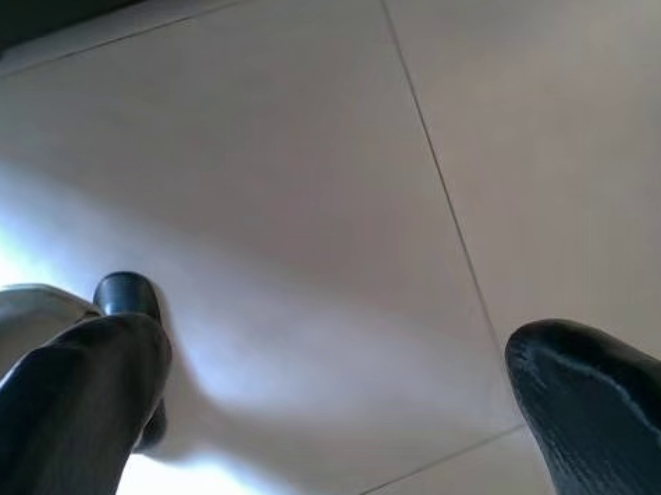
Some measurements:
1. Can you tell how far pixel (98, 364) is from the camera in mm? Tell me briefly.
It's about 75 mm away.
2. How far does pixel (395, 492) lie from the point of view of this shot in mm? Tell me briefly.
It's roughly 675 mm from the lens.
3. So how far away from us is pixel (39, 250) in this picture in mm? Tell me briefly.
592 mm.
